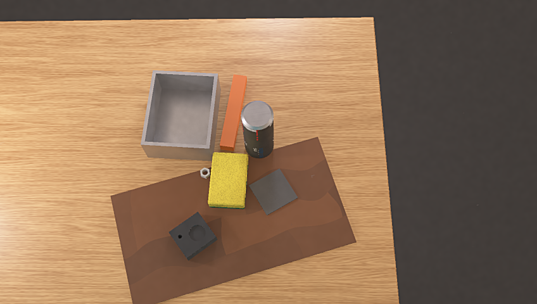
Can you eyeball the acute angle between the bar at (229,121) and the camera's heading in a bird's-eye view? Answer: roughly 10 degrees
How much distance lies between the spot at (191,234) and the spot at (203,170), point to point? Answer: roughly 0.122m
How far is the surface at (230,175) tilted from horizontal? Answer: roughly 0 degrees
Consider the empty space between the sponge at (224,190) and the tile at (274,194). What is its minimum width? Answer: roughly 0.004m
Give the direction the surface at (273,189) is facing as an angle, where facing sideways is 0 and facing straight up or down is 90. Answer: roughly 90 degrees
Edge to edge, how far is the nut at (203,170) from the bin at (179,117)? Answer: roughly 0.017m
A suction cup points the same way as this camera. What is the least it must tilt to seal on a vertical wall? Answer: roughly 68 degrees
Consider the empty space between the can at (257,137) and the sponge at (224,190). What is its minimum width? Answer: roughly 0.006m
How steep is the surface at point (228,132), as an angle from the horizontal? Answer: roughly 0 degrees
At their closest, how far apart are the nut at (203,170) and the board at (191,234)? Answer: roughly 0.067m
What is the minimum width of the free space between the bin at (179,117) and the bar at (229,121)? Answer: roughly 0.012m
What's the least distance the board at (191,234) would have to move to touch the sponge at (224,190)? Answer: roughly 0.022m
